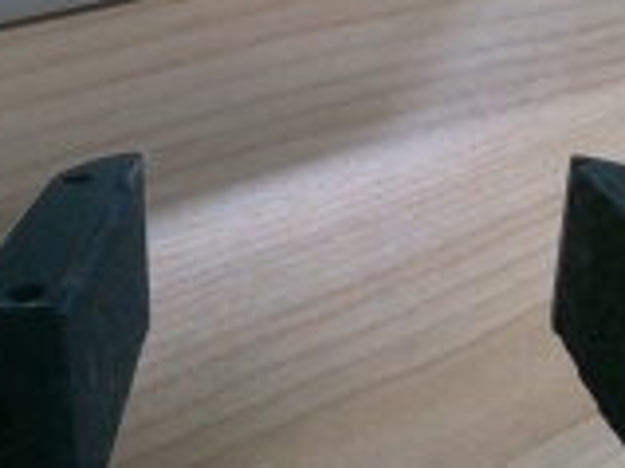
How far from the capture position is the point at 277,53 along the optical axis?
0.523 feet

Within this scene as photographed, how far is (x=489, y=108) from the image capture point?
170 mm

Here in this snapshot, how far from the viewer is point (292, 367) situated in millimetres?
137

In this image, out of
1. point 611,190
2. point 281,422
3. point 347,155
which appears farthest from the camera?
point 347,155

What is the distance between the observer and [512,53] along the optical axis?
0.583ft

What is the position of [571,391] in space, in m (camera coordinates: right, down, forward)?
(0.044, 0.027, 0.151)

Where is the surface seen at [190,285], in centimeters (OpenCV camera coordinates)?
(-2.0, 0.8, 13.7)

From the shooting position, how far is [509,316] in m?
0.153

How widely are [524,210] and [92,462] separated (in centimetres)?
10.7

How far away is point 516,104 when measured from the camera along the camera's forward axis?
0.173 m

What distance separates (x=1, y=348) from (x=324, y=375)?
0.244 feet

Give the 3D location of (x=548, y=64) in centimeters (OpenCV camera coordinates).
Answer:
(4.9, -3.6, 18.0)

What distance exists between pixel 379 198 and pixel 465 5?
53mm

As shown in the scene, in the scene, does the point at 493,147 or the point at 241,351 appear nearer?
the point at 241,351

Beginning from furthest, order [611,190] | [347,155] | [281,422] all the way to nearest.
[347,155]
[281,422]
[611,190]

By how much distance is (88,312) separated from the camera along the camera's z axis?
0.250 ft

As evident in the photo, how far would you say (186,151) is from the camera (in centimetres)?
14.6

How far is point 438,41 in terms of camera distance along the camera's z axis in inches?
6.80

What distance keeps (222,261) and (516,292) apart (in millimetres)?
54

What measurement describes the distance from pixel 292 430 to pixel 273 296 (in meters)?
0.022

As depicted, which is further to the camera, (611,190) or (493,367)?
(493,367)

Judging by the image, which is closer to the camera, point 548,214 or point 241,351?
point 241,351
